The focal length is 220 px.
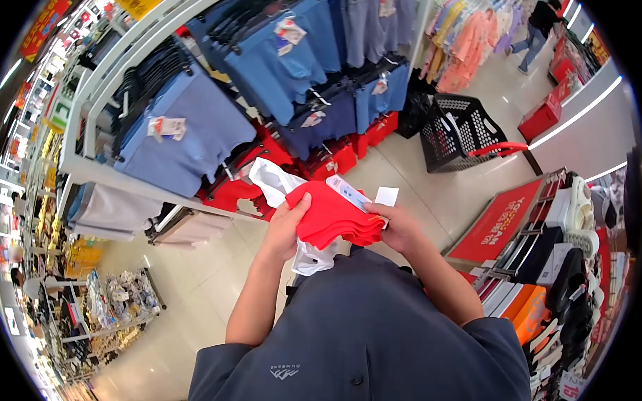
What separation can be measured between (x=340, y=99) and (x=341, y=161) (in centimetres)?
48.8

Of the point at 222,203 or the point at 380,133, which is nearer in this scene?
the point at 222,203

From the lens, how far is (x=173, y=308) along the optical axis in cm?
141.9

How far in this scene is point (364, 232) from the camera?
36.1cm

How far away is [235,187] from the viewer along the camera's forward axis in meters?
0.86

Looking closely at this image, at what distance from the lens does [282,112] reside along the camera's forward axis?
610 mm

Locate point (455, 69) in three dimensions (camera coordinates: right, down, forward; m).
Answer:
(0.736, -0.706, 0.834)

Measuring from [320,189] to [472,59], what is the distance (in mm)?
1168

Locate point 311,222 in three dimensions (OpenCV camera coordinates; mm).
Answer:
(-15, 36, 352)

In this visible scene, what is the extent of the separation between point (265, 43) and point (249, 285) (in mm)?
512

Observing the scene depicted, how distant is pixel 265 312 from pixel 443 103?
141.1 cm

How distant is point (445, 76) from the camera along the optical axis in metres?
0.95

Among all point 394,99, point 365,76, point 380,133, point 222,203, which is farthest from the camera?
point 380,133

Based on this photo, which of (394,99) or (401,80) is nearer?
(401,80)

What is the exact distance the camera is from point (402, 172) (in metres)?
1.51

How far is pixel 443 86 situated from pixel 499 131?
0.43 m

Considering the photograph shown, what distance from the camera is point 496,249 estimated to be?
74.0cm

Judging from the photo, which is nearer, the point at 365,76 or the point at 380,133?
the point at 365,76

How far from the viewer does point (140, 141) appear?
1.114 ft

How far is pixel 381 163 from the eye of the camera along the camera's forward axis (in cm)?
149.9

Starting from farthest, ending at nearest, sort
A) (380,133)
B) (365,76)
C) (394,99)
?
(380,133)
(394,99)
(365,76)

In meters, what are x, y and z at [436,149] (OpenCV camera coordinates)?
(0.717, -0.314, 1.179)

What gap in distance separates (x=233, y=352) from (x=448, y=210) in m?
1.58
